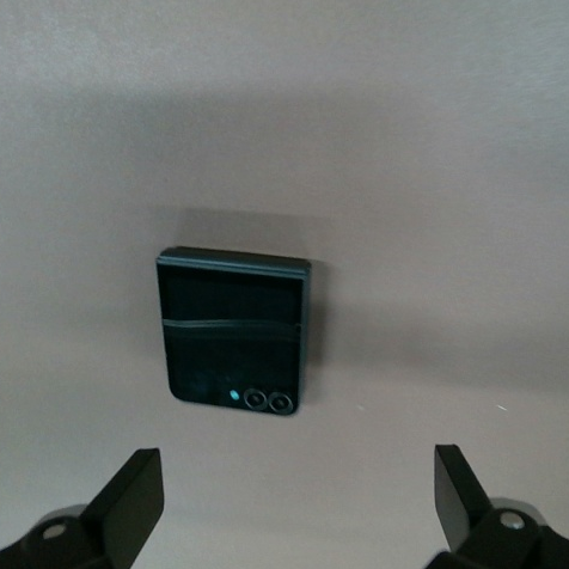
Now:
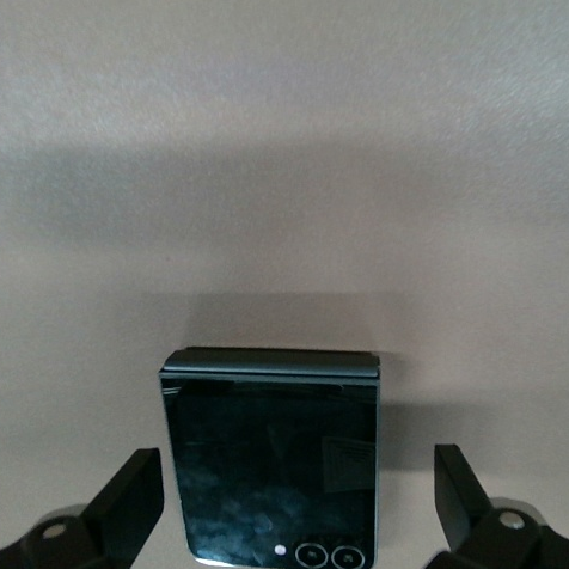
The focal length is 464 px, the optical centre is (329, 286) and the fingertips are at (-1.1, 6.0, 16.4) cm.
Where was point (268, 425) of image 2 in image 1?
[231, 304]
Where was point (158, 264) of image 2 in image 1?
[159, 184]
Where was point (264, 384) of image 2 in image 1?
[230, 273]
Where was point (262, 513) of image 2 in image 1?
[222, 368]
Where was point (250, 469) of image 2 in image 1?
[216, 335]
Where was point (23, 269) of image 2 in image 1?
[60, 180]
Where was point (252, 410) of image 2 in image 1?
[221, 292]
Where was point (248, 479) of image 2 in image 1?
[214, 343]
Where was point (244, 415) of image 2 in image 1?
[215, 295]
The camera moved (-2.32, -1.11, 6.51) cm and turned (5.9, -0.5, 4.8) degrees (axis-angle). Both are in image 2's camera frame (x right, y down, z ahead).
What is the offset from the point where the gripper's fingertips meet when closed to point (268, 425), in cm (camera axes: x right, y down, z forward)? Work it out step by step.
Same point in image 1: (231, 304)
Lens distortion: small
Corrected for the turn = (231, 304) rotated by (-5.9, 0.5, -4.8) degrees = (238, 360)
Shift in y = 360 - 425 = -65 px
Pixels from centre = 360 - 286 = 74 px
Depth = (focal length * move down - pixels from centre * move ahead) / shift = (464 * (-1.11) - 74 * 6.51) / (-65) = (-515.04 - 481.74) / (-65) = -996.78 / (-65) = 15.3 cm
Right of the camera = (x - centre x) * depth / focal length = (268 - 329) * 15.3 / 464 = -2.0 cm
Down from the camera = (y - centre y) * depth / focal length = (425 - 286) * 15.3 / 464 = 4.6 cm
Offset = (right, down, depth) - fingertips = (-2.0, 4.6, 15.3) - (-1.1, 6.0, 16.4) = (-0.9, -1.4, -1.1) cm
Is that point where the fingertips would close? maybe
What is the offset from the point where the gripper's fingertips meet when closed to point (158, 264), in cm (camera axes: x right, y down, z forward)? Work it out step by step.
Same point in image 1: (159, 184)
Lens distortion: small
Corrected for the turn = (159, 184) rotated by (-5.9, 0.5, -4.8) degrees = (160, 247)
Shift in y = 247 - 264 = -17 px
Pixels from centre = 247 - 286 = -39 px
Depth = (focal length * move down - pixels from centre * move ahead) / shift = (464 * (-1.11) - (-39) * 6.51) / (-17) = (-515.04 - (-253.89)) / (-17) = -261.15 / (-17) = 15.4 cm
Right of the camera = (x - centre x) * depth / focal length = (158 - 329) * 15.4 / 464 = -5.7 cm
Down from the camera = (y - centre y) * depth / focal length = (264 - 286) * 15.4 / 464 = -0.7 cm
Offset = (right, down, depth) - fingertips = (-5.7, -0.7, 15.4) - (-1.1, 6.0, 16.4) = (-4.6, -6.7, -1.0) cm
Is that point where the fingertips would close? no
